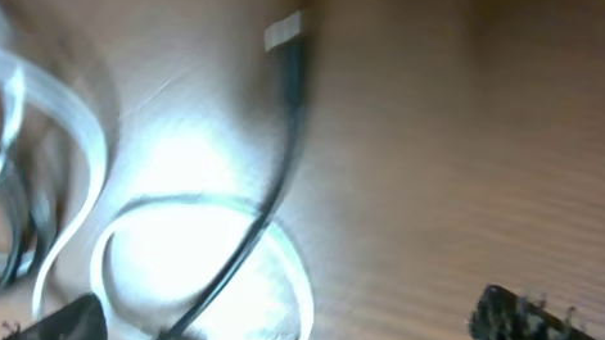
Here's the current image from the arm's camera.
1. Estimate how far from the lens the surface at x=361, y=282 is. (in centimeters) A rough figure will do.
Around 18 cm.
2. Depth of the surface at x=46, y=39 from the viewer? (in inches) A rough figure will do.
Around 6 in.
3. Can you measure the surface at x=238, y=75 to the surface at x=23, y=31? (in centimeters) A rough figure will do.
Around 8 cm.
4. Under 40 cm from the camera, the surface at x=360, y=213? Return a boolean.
True
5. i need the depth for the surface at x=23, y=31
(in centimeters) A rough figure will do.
Around 14 cm.
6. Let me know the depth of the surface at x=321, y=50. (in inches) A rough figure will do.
Around 6 in.
